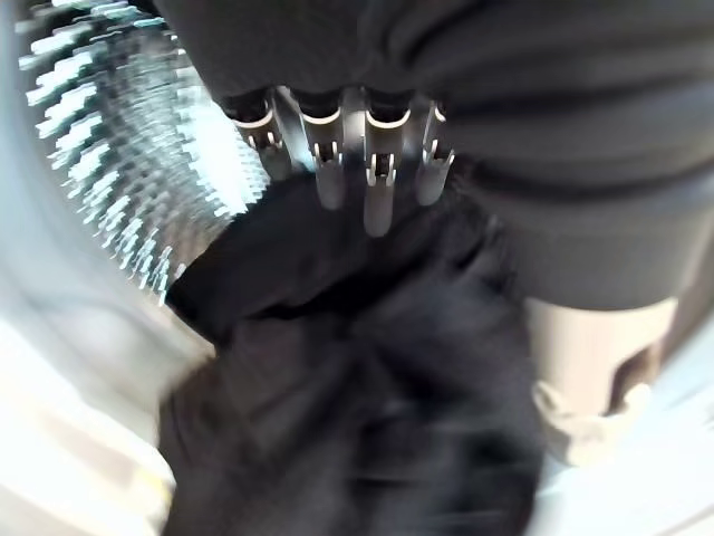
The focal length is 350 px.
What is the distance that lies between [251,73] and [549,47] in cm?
5.5

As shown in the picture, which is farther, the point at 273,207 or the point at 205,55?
the point at 273,207

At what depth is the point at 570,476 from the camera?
0.148 meters

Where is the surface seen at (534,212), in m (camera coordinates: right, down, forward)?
(0.032, -0.014, 0.065)

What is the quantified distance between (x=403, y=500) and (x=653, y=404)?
10.9 cm

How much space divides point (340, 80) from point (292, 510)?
15.8 centimetres

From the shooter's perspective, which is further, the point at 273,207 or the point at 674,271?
the point at 273,207

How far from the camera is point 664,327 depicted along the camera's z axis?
7.5 centimetres

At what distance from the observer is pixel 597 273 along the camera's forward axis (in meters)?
0.065

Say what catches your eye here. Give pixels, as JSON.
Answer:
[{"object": "shiny perforated drum", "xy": [124, 144]}]

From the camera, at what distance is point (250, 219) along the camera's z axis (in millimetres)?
188

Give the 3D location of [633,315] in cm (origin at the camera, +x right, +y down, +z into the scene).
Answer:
(5.7, 0.6, 7.3)

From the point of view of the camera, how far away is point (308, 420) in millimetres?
146

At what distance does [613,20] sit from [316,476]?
0.527ft

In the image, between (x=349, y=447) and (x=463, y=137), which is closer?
(x=463, y=137)

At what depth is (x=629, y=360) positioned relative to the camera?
7.5cm

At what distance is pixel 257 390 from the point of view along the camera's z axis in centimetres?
15.8

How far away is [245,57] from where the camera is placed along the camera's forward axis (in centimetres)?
6.8
